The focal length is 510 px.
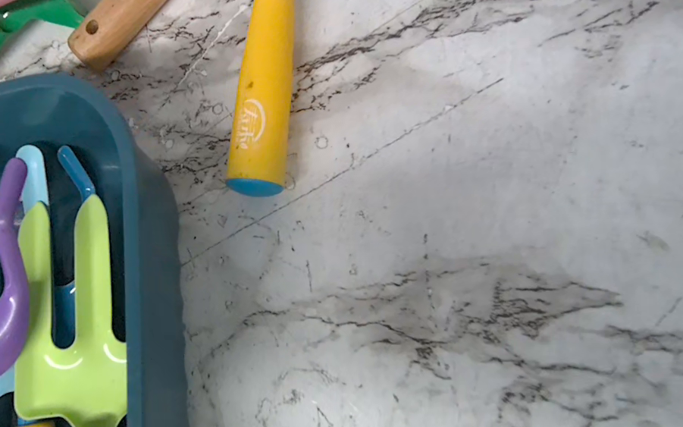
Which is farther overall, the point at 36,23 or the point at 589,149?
the point at 36,23

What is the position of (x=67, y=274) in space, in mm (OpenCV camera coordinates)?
(-129, 27, 219)

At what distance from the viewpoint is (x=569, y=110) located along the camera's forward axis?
22.2 cm

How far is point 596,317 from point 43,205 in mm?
225

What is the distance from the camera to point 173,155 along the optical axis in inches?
9.42

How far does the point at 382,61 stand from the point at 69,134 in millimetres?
143

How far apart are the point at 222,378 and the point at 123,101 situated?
0.466 feet

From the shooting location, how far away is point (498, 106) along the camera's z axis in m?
0.225

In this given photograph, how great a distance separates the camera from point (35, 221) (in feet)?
0.677

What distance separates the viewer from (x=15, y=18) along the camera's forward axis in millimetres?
248

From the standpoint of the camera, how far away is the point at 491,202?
0.714 feet

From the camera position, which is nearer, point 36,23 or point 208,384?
point 208,384

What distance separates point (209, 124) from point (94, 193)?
0.063 meters

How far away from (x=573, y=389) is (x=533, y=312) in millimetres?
26

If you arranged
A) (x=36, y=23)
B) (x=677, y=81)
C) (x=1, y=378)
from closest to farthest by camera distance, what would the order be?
(x=1, y=378)
(x=677, y=81)
(x=36, y=23)

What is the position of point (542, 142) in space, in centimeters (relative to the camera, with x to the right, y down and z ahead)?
(7.5, -2.6, 22.1)

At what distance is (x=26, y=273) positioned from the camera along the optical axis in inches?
7.95

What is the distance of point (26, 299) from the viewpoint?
19.1 cm

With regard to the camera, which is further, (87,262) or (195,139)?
(195,139)

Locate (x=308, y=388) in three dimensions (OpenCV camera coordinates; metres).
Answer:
(-0.015, 0.066, 0.210)

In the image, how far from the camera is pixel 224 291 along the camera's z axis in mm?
222

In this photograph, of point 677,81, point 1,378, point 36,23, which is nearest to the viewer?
point 1,378

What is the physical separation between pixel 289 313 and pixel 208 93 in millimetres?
108
